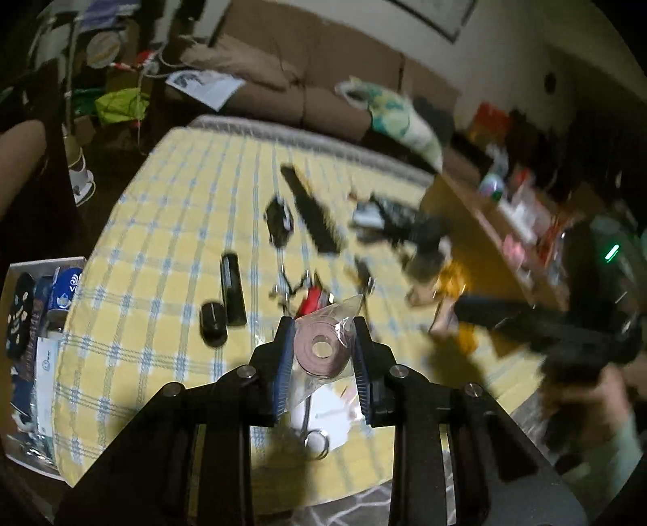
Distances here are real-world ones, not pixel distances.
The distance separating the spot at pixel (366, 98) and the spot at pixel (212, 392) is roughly 54.5 in.
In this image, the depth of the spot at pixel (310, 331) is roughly 4.8 in.
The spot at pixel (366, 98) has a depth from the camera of 43.1 in.
